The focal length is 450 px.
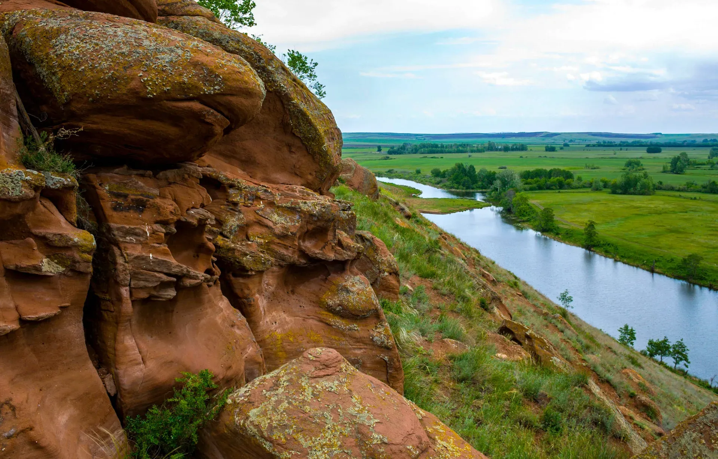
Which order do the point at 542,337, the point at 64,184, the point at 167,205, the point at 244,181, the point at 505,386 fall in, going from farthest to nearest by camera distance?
the point at 542,337, the point at 505,386, the point at 244,181, the point at 167,205, the point at 64,184

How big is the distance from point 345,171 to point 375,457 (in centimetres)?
2216

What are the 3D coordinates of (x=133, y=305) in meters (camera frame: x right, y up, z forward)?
(-2.52, -0.85, 5.08)

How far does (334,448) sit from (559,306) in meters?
29.9

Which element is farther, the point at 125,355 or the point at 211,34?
the point at 211,34

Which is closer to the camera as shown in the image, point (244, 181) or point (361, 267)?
point (244, 181)

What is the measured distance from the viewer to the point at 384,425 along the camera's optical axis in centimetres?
472

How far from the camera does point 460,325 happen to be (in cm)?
1277

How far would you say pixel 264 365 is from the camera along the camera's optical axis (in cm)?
664

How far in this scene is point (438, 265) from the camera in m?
18.2

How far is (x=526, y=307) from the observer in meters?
22.8

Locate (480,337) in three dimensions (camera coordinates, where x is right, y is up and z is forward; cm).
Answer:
(342, -305, 1277)

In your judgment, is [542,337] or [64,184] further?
[542,337]

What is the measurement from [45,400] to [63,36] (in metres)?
3.84

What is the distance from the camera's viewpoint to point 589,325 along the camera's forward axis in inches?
1238

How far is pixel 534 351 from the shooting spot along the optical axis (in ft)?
43.9

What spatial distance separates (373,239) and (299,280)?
3.42 m

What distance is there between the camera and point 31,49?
496 cm

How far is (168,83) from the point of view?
5.23 metres

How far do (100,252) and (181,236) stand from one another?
1097 millimetres

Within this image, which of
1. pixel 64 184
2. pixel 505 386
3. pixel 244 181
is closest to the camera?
pixel 64 184

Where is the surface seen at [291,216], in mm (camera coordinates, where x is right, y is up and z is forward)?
(-1122, 216, 7508)

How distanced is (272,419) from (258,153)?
17.5 ft
